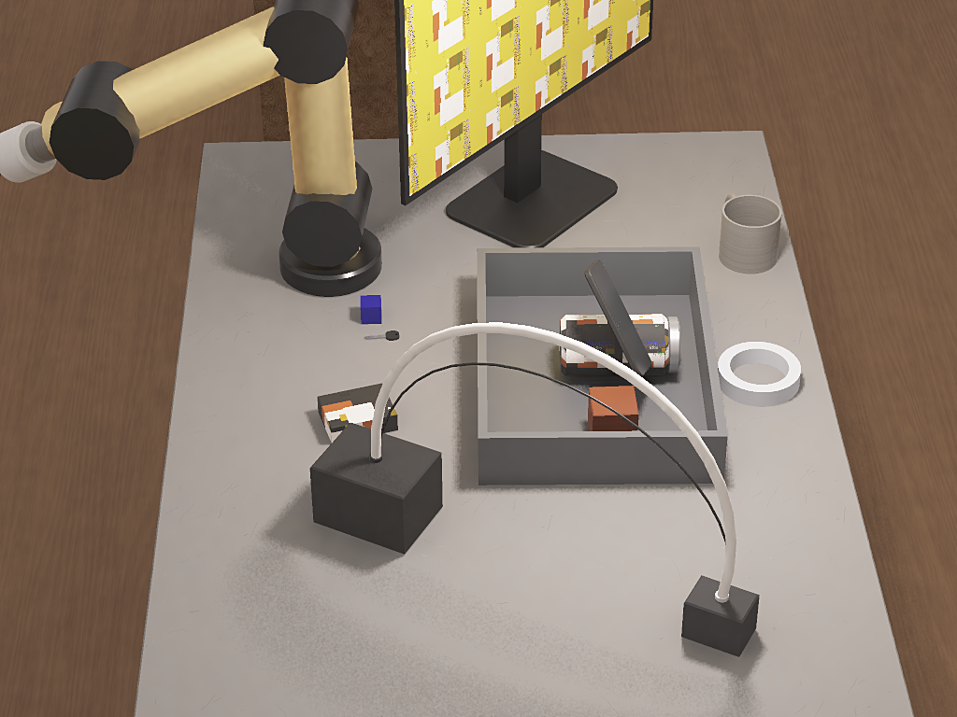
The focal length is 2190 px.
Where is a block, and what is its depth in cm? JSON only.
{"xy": [371, 309], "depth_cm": 293.0}
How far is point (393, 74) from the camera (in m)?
4.229
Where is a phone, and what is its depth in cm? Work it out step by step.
Pixel: (618, 317)
Edge pixels: (591, 265), (645, 372)
Size in pixels = sqrt((645 - 591)^2 + (372 - 265)^2) = 120 px
Physical size: about 15.2 cm
Depth = focal length * physical size / size in pixels = 2190 * 15.2 / 120 = 277.4 cm
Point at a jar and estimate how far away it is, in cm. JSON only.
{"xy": [603, 338], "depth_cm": 279.7}
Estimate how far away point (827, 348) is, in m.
3.977
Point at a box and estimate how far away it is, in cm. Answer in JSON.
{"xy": [353, 410], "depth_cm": 275.7}
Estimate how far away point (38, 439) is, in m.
3.785
